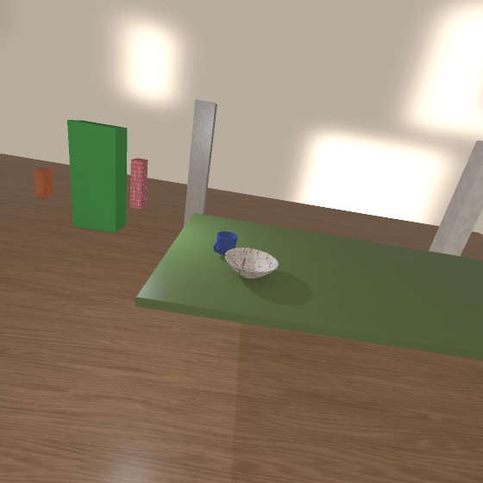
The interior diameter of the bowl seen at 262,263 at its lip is 17.0 cm.
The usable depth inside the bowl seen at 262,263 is 5.1 cm.
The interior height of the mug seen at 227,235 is 6.6 cm.
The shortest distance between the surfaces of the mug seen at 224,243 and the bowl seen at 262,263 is 4.6 cm.
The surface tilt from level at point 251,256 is 45°.
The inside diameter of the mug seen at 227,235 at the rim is 6.9 cm.
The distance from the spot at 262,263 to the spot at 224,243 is 15.7 cm.
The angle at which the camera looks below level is 21°.
